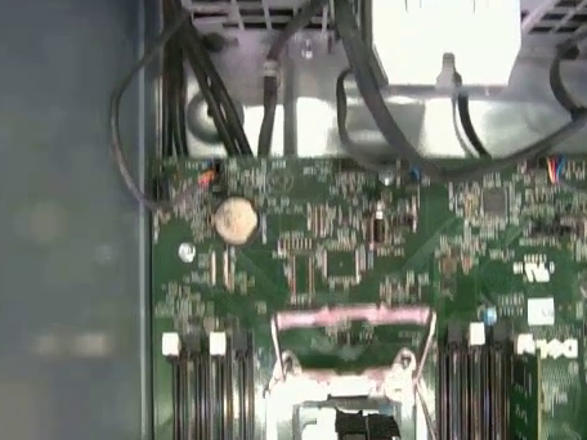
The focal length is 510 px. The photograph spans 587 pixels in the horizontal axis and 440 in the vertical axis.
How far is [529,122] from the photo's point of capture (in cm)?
25.6

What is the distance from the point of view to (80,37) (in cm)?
18.1

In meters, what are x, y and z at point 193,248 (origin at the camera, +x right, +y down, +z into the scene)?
(-0.046, 0.014, 0.245)

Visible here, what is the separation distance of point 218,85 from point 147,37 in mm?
38

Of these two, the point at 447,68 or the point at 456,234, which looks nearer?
the point at 447,68

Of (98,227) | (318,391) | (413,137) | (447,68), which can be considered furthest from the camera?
(413,137)

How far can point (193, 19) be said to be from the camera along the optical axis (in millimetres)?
246

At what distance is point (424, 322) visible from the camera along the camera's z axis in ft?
0.79

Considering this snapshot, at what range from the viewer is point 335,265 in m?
0.24

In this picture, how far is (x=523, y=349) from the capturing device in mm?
218

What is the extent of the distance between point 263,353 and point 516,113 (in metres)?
0.18

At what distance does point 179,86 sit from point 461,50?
0.15m

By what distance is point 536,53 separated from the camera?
25.9cm

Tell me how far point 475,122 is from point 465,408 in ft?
0.47

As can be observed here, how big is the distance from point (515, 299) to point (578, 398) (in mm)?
58

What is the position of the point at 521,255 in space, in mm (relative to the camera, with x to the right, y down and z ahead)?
(111, 17, 239)

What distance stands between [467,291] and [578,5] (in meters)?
0.14

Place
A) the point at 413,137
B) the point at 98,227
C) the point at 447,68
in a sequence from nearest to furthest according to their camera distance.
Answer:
the point at 447,68 → the point at 98,227 → the point at 413,137

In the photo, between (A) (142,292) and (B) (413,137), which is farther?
(B) (413,137)

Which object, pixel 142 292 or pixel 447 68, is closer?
pixel 447 68

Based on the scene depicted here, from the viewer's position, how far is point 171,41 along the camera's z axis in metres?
0.26

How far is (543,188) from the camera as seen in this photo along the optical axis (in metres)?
0.24

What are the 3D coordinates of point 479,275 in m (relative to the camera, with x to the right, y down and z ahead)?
(0.090, 0.027, 0.240)
